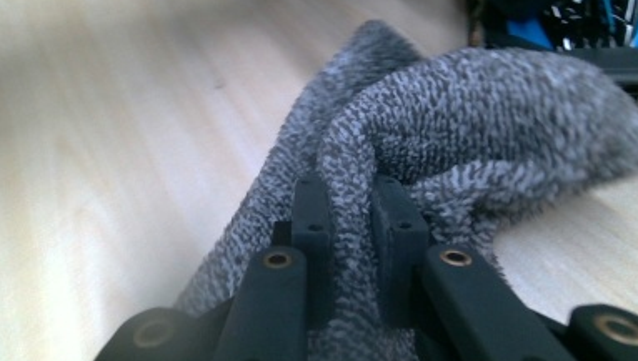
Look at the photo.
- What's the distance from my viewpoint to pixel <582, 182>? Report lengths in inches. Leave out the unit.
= 3.3
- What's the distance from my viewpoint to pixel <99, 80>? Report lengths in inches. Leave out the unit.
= 7.3
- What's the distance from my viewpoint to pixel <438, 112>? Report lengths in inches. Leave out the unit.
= 3.3
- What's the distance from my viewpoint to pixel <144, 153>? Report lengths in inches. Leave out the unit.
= 6.3
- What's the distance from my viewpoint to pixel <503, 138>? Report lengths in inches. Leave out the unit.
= 3.3
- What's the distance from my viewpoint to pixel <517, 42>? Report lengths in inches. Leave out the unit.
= 4.6
